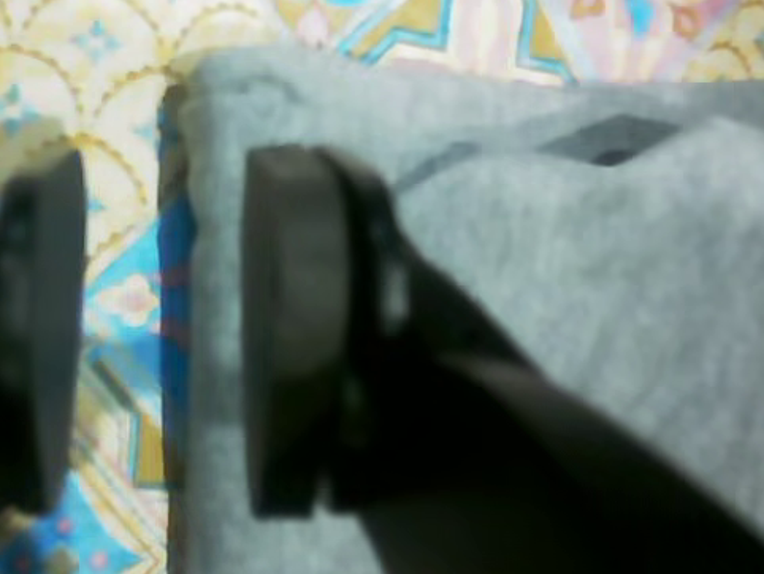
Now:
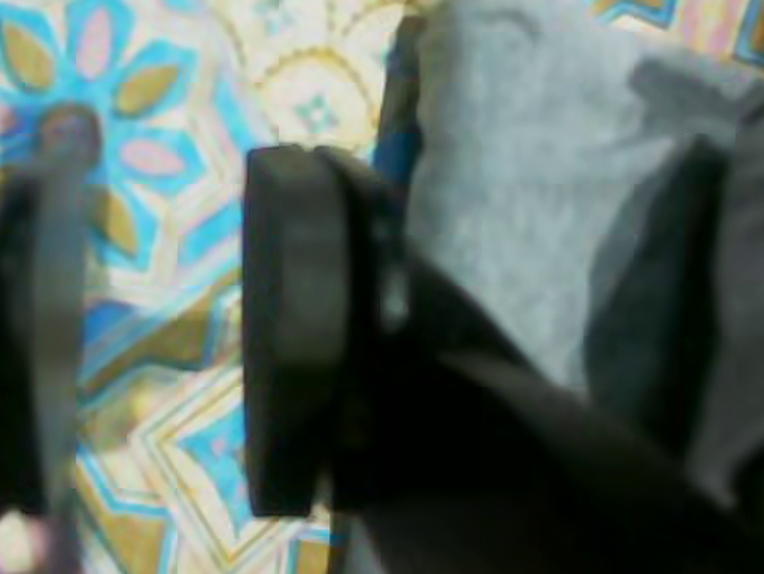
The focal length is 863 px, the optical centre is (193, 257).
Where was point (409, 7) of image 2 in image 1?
[165, 75]
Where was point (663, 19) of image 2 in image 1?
[438, 42]
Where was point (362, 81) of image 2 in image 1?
[125, 159]
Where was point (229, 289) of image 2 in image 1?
hidden
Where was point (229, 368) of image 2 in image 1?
hidden
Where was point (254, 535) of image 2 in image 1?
out of view
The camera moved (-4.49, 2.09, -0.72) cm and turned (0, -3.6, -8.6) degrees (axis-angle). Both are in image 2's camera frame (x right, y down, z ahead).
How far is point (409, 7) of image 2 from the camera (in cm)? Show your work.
Match in image 1: (165, 75)
Lens distortion: small
Corrected for the turn = (165, 75) rotated by (0, 3.6, 8.6) degrees = (247, 77)
Shift in x = 247 - 409 = -162 px
Pixels from centre = 247 - 193 = 54 px
Depth = (focal length · move right - pixels from centre · move ahead) / shift = (863 · (-4.49) - 54 · (-0.72)) / (-162) = (-3874.87 - (-38.88)) / (-162) = -3835.99 / (-162) = 23.7 cm
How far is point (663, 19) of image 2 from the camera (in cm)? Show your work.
Match in image 1: (438, 42)
Lens distortion: small
Corrected for the turn = (438, 42) rotated by (0, 3.6, 8.6) degrees = (528, 81)
Shift in x = 528 - 663 = -135 px
Pixels from centre = 528 - 193 = 335 px
Depth = (focal length · move right - pixels from centre · move ahead) / shift = (863 · (-4.49) - 335 · (-0.72)) / (-135) = (-3874.87 - (-241.2)) / (-135) = -3633.67 / (-135) = 26.9 cm
